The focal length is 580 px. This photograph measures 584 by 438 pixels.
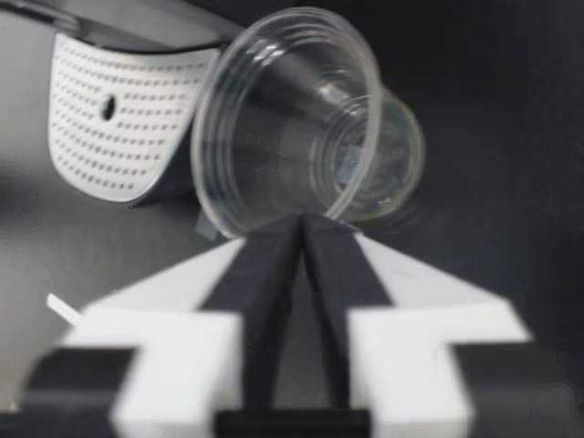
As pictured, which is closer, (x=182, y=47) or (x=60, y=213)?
(x=182, y=47)

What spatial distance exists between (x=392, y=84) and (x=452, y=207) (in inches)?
2.66

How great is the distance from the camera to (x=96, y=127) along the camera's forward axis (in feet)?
1.244

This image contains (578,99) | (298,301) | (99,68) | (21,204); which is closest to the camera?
(578,99)

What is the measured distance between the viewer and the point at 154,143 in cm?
33.9

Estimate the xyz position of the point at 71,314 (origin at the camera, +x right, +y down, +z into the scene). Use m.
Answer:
(-0.161, 0.064, 0.430)

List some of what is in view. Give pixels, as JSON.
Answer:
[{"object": "cup", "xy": [301, 128]}]

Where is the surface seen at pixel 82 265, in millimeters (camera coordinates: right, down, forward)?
(-153, 28, 429)

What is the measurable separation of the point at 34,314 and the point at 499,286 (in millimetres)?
373

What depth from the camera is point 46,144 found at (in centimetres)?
48.5

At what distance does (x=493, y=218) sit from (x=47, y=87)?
404mm

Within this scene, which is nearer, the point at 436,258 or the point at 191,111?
the point at 436,258

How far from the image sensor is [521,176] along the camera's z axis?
9.07 inches

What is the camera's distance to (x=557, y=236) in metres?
0.219

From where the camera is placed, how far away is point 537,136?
22.8 cm

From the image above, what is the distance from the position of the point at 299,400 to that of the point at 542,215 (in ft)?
0.474

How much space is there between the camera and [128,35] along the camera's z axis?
31.7 cm

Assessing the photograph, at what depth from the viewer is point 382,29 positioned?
0.920 feet
